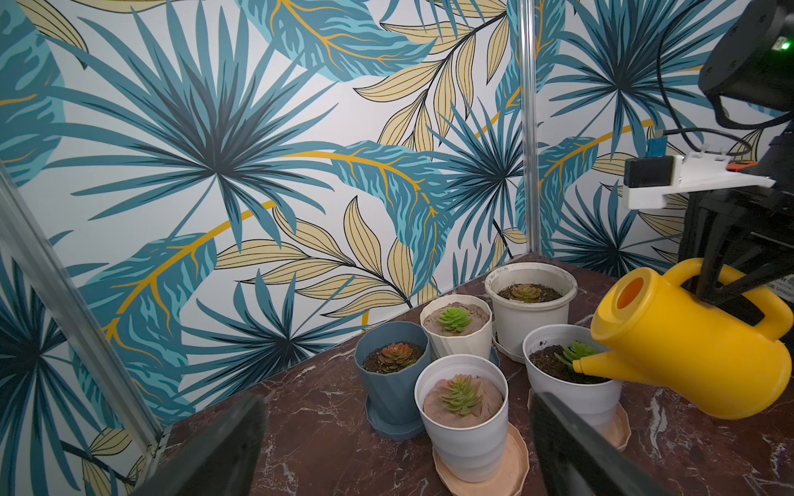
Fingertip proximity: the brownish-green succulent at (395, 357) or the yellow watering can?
The yellow watering can.
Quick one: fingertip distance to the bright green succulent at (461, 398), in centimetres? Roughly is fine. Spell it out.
Thirty-five centimetres.
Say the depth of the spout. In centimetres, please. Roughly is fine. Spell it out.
Thirty-four centimetres.
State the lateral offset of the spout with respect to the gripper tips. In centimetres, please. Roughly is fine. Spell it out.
Twenty-five centimetres right.
